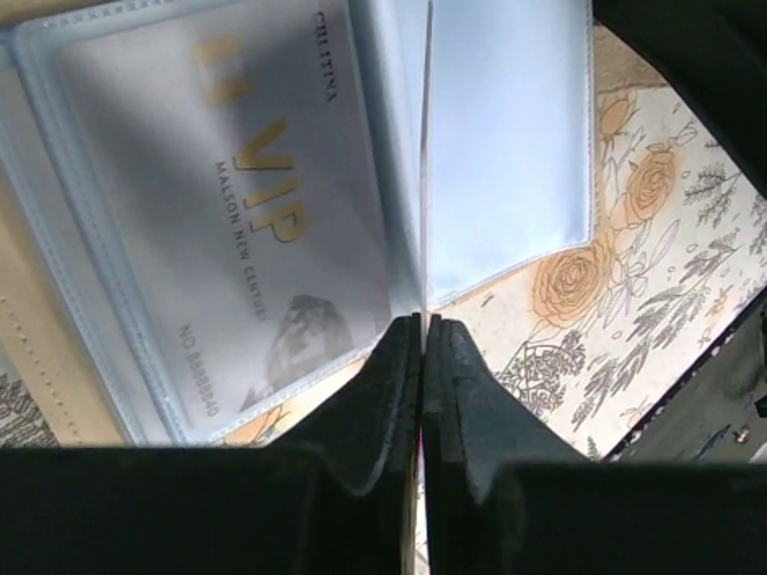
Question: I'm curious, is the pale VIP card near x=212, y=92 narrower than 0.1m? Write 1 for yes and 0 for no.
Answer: 1

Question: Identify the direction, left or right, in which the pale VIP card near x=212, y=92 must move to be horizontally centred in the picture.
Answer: right

